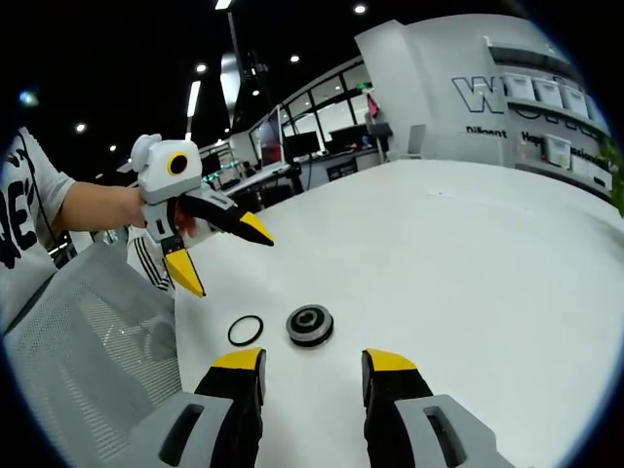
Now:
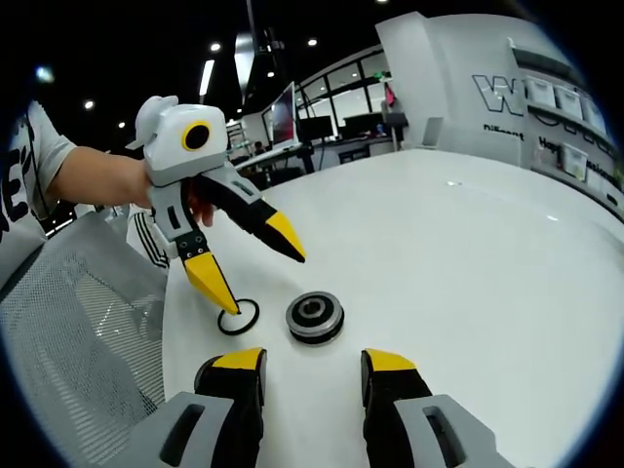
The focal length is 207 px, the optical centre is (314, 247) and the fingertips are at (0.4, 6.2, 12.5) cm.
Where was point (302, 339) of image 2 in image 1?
[300, 343]
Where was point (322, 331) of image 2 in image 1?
[316, 335]
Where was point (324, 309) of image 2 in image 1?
[316, 318]
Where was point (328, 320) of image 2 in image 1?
[320, 326]
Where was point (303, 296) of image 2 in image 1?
[299, 309]
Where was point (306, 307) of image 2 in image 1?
[302, 318]
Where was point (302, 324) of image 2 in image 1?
[299, 331]
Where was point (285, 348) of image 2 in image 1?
[285, 352]
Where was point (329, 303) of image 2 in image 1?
[320, 313]
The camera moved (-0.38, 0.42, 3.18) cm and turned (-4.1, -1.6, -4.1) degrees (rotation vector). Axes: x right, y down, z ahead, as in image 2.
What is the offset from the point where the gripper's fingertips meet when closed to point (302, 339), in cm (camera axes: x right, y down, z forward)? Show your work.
Match in image 1: (300, 343)
Lens distortion: too large to triangulate
Estimated depth: about 13.5 cm
Right of the camera: about -0.8 cm
Down from the camera: about 6.5 cm
Offset = (right, down, depth) - fingertips = (-0.8, 6.5, 13.5) - (0.4, 6.2, 12.5) = (-1.2, 0.3, 1.0) cm
Would the fingertips close on that exact spot? maybe
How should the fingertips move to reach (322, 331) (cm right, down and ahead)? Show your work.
Match in image 1: (316, 335)
Lens distortion: too large to triangulate
Estimated depth: about 12.9 cm
Right of the camera: about 0.6 cm
Down from the camera: about 5.5 cm
Offset = (right, down, depth) - fingertips = (0.6, 5.5, 12.9) - (0.4, 6.2, 12.5) = (0.2, -0.7, 0.4) cm
Would the fingertips close on that exact spot? yes
